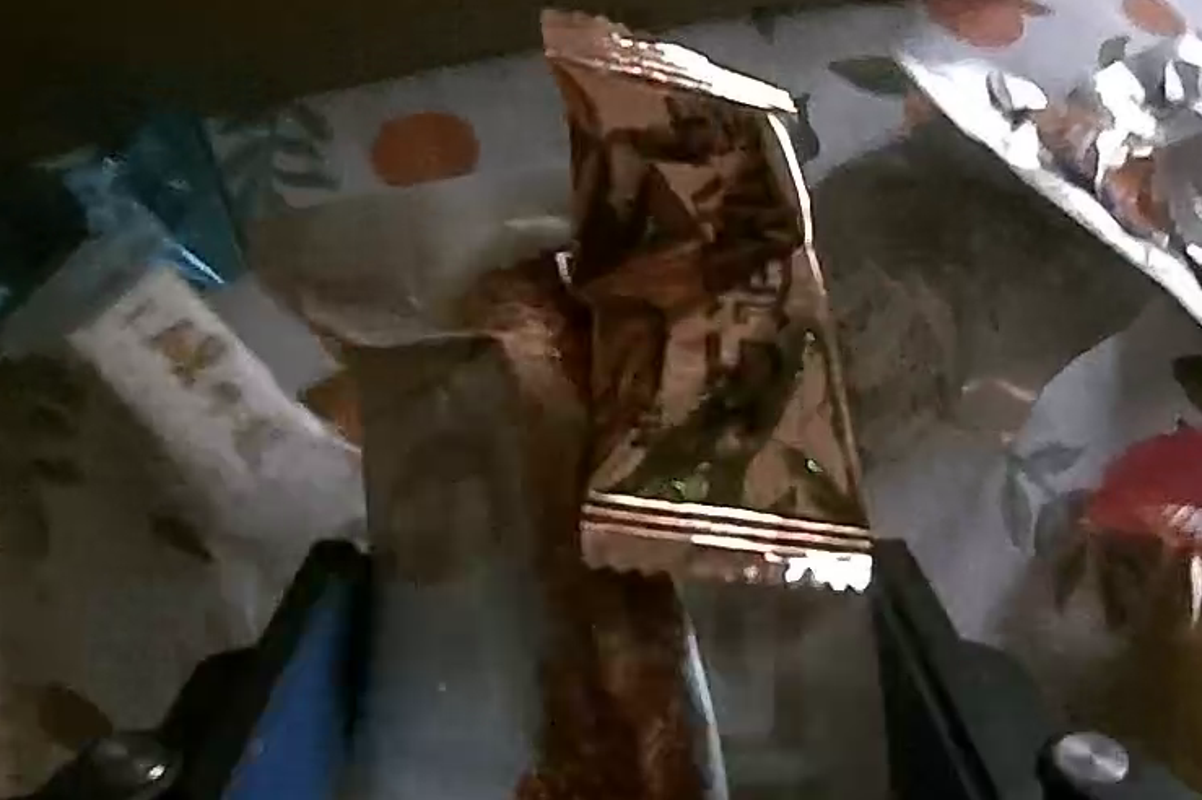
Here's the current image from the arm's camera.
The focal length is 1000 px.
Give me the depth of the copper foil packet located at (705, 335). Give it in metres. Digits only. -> 0.110
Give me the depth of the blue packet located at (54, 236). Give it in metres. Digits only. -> 0.155
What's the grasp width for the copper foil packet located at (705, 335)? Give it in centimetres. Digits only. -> 2.8
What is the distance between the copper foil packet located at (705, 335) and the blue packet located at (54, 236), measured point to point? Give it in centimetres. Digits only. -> 11.8
